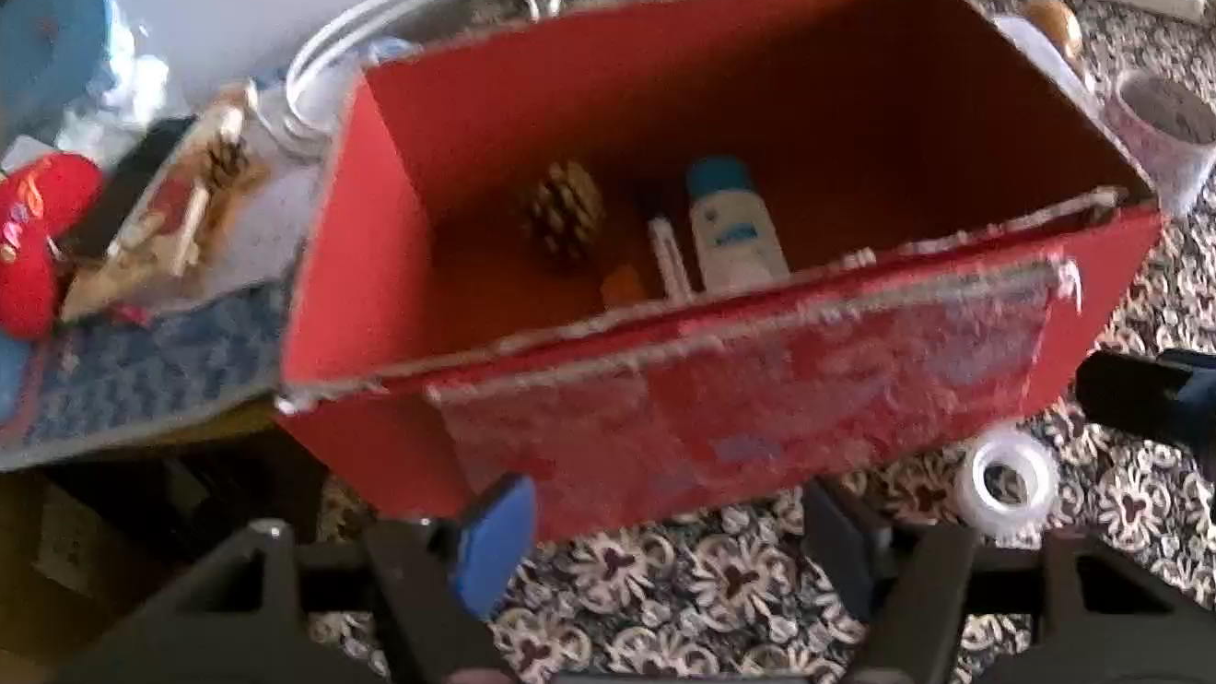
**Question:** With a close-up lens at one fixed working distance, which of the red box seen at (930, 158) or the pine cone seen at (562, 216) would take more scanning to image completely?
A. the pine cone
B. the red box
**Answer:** B. the red box

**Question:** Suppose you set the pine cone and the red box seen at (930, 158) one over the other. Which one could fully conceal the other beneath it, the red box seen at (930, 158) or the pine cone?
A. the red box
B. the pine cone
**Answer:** A. the red box

